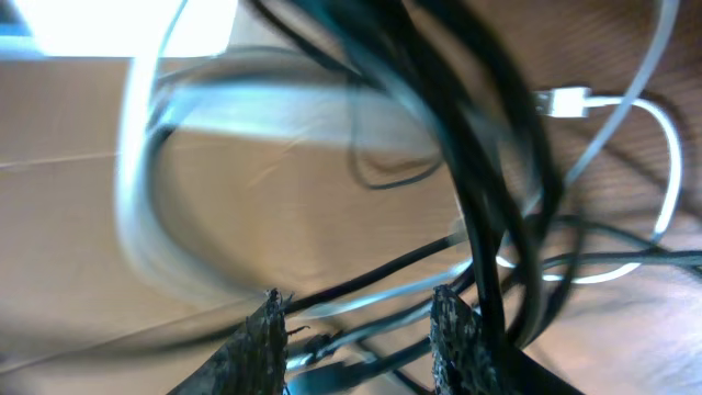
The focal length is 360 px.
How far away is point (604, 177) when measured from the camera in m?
0.162

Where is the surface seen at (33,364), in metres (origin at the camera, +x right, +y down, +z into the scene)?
(-0.592, 0.319, 0.665)

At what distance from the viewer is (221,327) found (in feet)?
2.670

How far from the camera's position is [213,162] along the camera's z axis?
85.6 cm

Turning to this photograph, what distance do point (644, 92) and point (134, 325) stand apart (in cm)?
88.4

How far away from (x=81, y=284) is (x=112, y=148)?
0.289 meters

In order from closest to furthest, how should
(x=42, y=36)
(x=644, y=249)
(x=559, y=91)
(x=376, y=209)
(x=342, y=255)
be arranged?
(x=644, y=249) → (x=559, y=91) → (x=376, y=209) → (x=342, y=255) → (x=42, y=36)

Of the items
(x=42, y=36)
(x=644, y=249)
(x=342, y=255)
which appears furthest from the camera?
(x=42, y=36)

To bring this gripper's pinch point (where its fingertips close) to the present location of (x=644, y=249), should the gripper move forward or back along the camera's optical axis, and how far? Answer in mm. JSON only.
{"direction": "forward", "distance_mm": 58}

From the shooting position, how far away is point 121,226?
75.5cm

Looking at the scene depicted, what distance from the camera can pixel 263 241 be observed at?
2.651 ft

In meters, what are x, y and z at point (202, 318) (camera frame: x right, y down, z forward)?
(-0.328, 0.278, 0.800)

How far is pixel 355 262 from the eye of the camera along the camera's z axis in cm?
40.6

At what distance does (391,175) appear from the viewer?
31.6 cm

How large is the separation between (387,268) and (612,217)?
0.210 m

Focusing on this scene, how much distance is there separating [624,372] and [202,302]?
31.57 inches

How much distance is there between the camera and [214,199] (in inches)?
33.28

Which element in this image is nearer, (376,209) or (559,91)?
(559,91)

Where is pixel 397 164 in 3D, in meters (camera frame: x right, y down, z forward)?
(0.042, -0.027, 0.304)

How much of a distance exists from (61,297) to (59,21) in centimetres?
53.2

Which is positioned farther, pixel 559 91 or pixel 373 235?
pixel 373 235

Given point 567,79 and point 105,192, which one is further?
point 105,192

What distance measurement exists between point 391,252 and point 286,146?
28.9 centimetres

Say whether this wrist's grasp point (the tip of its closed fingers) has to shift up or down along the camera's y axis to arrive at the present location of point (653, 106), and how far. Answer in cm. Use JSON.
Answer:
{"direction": "up", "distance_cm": 7.1}

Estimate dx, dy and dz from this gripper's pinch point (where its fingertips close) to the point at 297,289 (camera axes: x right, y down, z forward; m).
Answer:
(-0.088, 0.131, 0.538)

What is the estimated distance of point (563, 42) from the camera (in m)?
0.169

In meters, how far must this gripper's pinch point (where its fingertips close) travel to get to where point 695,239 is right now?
0.143
